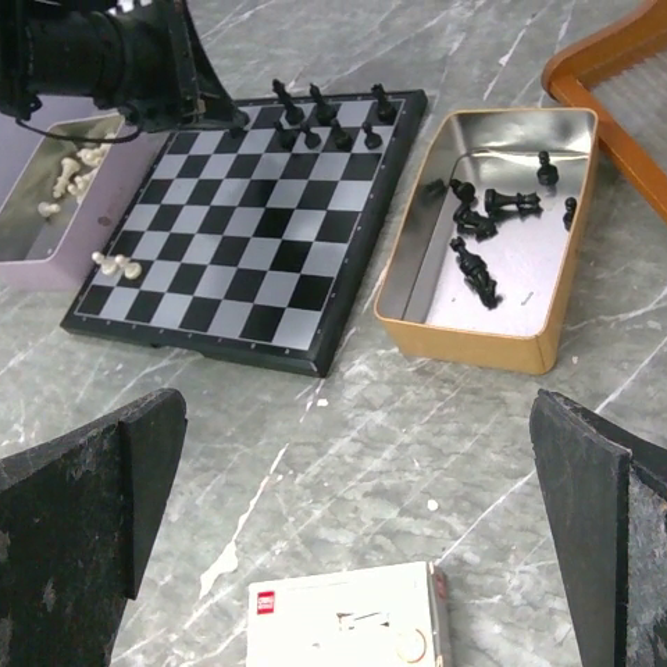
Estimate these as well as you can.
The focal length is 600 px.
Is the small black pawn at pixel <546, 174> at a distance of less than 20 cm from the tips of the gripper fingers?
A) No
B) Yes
A)
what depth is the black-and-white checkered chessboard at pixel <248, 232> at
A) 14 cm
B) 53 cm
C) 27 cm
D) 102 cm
B)
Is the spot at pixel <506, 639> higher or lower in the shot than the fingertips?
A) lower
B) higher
A)
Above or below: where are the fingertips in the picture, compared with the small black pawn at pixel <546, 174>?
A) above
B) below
B)
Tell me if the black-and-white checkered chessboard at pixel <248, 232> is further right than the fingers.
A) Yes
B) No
B)
